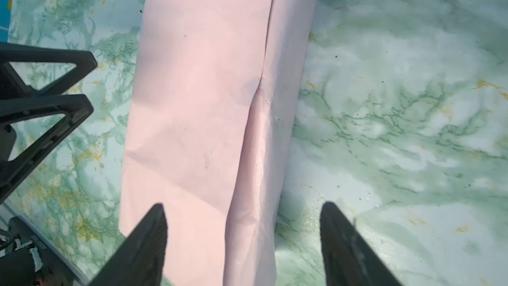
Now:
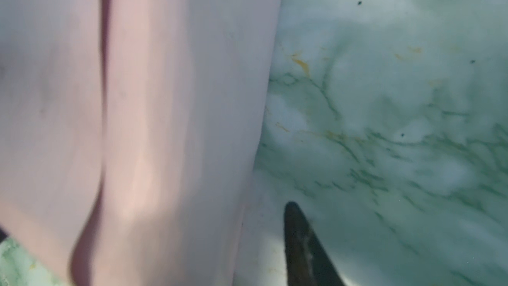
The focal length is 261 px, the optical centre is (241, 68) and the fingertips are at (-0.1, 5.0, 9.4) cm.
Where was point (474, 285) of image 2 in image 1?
[388, 173]
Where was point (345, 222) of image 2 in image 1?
[335, 156]
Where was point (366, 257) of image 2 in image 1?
[345, 170]
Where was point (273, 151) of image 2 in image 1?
[300, 127]
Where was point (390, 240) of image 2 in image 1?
[355, 161]
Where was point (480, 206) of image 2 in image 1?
[388, 141]
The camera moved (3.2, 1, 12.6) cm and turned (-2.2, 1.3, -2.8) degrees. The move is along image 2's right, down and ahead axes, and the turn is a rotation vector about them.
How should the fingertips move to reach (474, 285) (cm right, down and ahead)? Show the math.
In image 1: (388, 173)
Lens distortion: small
Corrected for the turn = (388, 173) rotated by (2.2, -1.3, 2.8) degrees = (373, 167)
Shift in y = 167 - 285 = -118 px
Pixels from centre = 167 - 68 = 99 px
Depth = (focal length · move down - pixels from centre · move ahead) / shift = (261 · 1 - 99 · 12.6) / (-118) = (261 - 1247.4) / (-118) = -986.4 / (-118) = 8.4 cm
Right of the camera ≈ 7.5 cm
Down from the camera ≈ 6.6 cm
From the fingertips = (right, down, depth) - fingertips = (7.5, 6.6, 8.4) - (-0.1, 5.0, 9.4) = (7.6, 1.6, -1.0) cm
Between the fingers? no
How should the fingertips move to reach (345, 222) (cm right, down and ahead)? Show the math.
In image 1: (335, 156)
Lens distortion: small
Corrected for the turn = (335, 156) rotated by (2.2, -1.3, 2.8) degrees = (323, 149)
Shift in y = 149 - 222 = -73 px
Pixels from centre = 149 - 68 = 81 px
Depth = (focal length · move down - pixels from centre · move ahead) / shift = (261 · 1 - 81 · 12.6) / (-73) = (261 - 1020.6) / (-73) = -759.6 / (-73) = 10.4 cm
Right of the camera ≈ 4.1 cm
Down from the camera ≈ 5.8 cm
From the fingertips = (right, down, depth) - fingertips = (4.1, 5.8, 10.4) - (-0.1, 5.0, 9.4) = (4.2, 0.8, 1.0) cm
Between the fingers? maybe
